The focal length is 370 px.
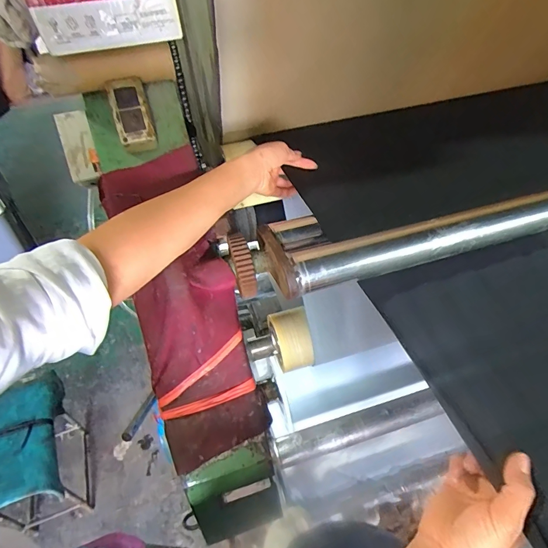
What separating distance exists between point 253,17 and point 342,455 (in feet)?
3.234

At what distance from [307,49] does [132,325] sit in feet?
5.356

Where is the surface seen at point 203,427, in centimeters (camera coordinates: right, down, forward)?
(-9.0, 19.6, 47.6)

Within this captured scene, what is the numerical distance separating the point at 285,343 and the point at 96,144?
550 mm

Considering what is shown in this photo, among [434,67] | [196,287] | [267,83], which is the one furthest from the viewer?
[434,67]

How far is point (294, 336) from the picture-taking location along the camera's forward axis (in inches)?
33.20

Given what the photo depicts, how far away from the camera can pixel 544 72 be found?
875 mm

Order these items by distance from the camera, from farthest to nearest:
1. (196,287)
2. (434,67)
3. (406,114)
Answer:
(406,114) → (434,67) → (196,287)

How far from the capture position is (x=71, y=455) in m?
1.406

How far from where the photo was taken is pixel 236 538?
3.851 ft

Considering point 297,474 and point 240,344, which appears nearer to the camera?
point 240,344

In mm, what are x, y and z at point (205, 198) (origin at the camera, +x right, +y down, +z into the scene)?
(-83, -91, 449)

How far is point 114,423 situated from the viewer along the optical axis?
1.534 metres

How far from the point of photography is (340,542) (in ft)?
1.300

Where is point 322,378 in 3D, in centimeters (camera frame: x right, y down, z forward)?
(12.2, 26.6, 94.2)

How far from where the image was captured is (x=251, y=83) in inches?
26.05

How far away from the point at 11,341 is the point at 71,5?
14.16 inches

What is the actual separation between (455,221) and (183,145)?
0.365 metres

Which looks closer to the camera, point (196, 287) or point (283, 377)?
point (196, 287)

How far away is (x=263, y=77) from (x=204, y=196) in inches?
13.29

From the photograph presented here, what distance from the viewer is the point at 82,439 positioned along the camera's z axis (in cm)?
142.7

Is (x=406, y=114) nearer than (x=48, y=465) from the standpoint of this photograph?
Yes

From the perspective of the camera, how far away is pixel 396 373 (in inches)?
36.73
